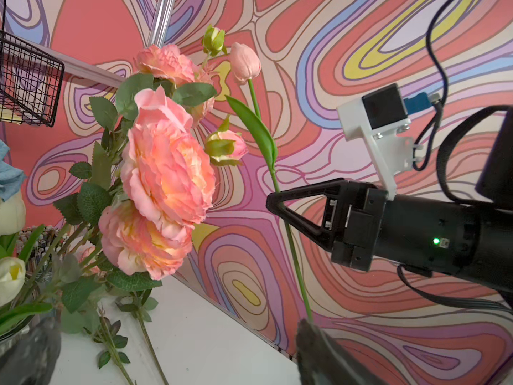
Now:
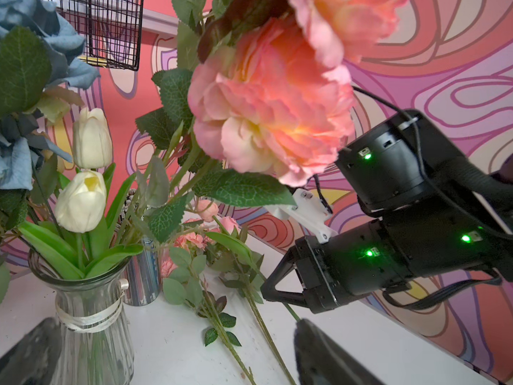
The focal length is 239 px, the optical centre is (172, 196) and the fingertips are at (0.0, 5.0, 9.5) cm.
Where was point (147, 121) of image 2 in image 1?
[63, 205]
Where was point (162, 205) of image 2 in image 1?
[73, 282]
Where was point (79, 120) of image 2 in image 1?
out of view
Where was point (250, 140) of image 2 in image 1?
[135, 260]
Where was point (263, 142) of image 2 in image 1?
[141, 262]
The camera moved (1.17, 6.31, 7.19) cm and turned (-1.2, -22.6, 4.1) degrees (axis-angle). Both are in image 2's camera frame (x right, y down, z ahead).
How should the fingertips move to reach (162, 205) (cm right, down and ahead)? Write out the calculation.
Match in image 1: (73, 282)
Lens distortion: small, but non-square pixels can throw off triangulation
Estimated depth ≈ 15.5 cm
Right of the camera = (x − centre x) × depth / focal length = (162 − 172) × 15.5 / 239 = -0.6 cm
Down from the camera = (y − centre y) × depth / focal length = (205 − 196) × 15.5 / 239 = 0.6 cm
Offset = (right, down, depth) − fingertips = (-0.6, 0.6, 15.5) − (0.0, 5.0, 9.5) = (-0.6, -4.4, 6.0) cm
Is that point where the fingertips would close? no
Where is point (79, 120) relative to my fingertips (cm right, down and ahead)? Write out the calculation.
Match in image 1: out of view, so can't triangulate
Estimated depth ≈ 21.1 cm
Right of the camera ≈ -8.2 cm
Down from the camera ≈ -6.3 cm
Offset = (right, down, depth) − fingertips = (-8.2, -6.3, 21.1) − (0.0, 5.0, 9.5) = (-8.2, -11.3, 11.6) cm
Is that point where the fingertips would close? no
